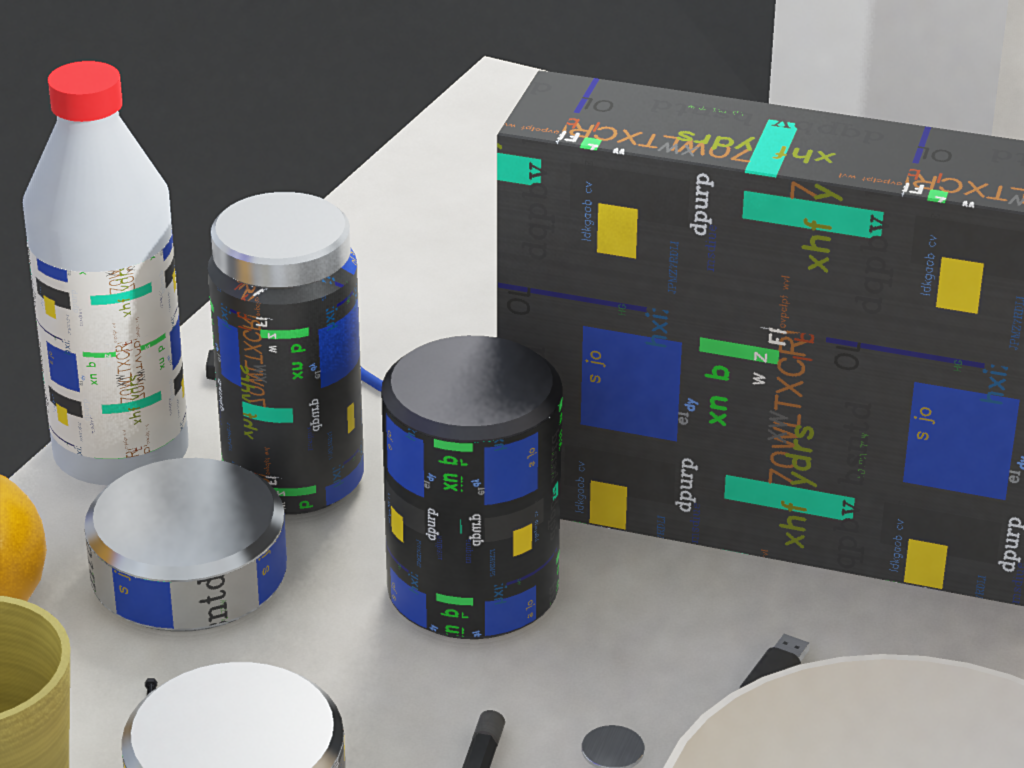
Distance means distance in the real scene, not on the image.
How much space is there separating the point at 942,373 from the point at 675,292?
0.114 meters

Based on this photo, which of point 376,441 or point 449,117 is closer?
point 376,441

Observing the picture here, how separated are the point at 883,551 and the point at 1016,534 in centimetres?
5.9

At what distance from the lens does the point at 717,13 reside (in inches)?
120.39

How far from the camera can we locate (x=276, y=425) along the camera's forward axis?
3.647ft

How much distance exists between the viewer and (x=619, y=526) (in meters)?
1.136

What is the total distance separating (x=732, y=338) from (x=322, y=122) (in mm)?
1811

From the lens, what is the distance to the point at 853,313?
3.410 feet

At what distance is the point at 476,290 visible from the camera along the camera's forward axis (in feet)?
4.274

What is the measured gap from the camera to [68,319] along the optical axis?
111.5 centimetres

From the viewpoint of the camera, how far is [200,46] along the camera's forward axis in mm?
2979

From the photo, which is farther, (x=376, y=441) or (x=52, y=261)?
(x=376, y=441)

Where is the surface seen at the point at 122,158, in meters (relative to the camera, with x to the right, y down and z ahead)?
(-0.166, -0.096, 1.090)

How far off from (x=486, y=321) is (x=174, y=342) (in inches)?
7.55

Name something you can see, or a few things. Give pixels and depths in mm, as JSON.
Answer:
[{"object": "coin", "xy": [613, 747], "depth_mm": 1018}]

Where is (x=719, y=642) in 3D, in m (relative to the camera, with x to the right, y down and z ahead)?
(0.087, 0.109, 1.074)

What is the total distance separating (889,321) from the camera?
1036 millimetres
